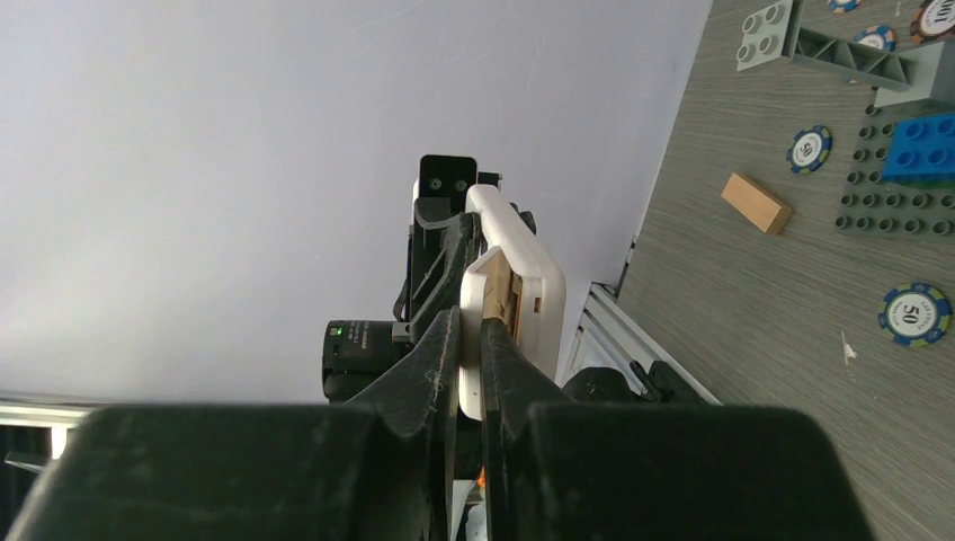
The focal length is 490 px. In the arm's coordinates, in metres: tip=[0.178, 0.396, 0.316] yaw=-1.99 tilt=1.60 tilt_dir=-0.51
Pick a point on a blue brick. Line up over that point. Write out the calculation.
Blue brick: at (920, 162)
Going straight down, the gripper lands: right of the picture
Gap right in the picture: about 0.037 m, after correcting for the viewing angle (in raw pixels, the point is left of the landing spot)
Gap up in the picture: about 0.138 m
Picture right, in the arm's axes = (cos(yaw), sin(yaw)) = (cos(-1.99), sin(-1.99)) = (-0.407, -0.913)
Picture up, in the arm's axes = (-sin(yaw), cos(yaw)) = (0.913, -0.407)
Move = gap right * picture right + gap up * picture up = 0.037 * (-0.407, -0.913) + 0.138 * (0.913, -0.407) = (0.111, -0.090) m
New position = tip + move = (0.178, 0.396) + (0.111, -0.090) = (0.289, 0.306) m
Length of the move = sqrt(0.111^2 + (-0.090)^2) = 0.143 m
Lined up before moving (within 0.02 m)? 0.143 >= 0.02, so no
